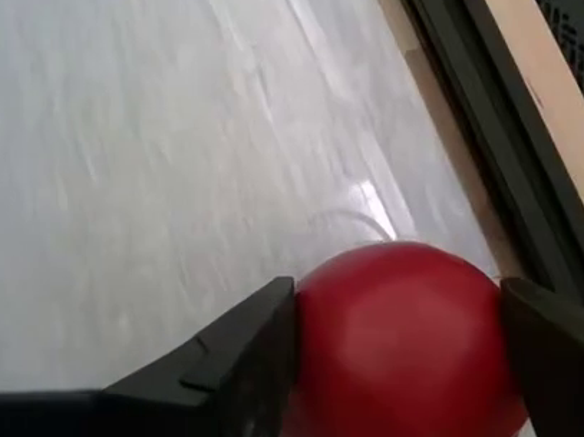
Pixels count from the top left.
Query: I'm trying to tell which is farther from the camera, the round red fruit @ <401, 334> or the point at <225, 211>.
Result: The point at <225, 211>.
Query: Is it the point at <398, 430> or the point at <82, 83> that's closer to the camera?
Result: The point at <398, 430>.
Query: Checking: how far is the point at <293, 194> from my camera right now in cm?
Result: Approx. 15.8 cm.
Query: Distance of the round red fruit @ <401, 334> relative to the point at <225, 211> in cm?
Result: Approx. 8.6 cm.
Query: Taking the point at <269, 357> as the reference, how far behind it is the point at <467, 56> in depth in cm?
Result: Approx. 6.2 cm.
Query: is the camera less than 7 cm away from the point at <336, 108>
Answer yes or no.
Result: No.
